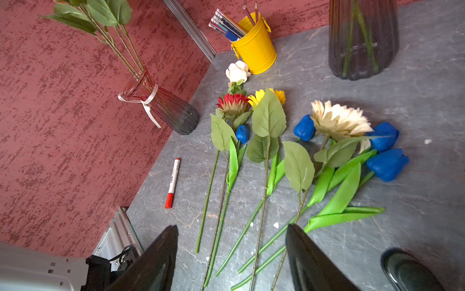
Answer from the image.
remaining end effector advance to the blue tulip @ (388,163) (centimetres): 11.8
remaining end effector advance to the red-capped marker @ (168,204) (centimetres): 27.1
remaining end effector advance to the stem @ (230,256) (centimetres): 12.2
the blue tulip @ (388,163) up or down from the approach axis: down
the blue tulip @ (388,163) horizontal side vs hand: right
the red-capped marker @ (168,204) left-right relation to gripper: left
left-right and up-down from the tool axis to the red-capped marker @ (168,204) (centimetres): left 17.2, down 26.0
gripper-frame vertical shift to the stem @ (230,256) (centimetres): down 22.6
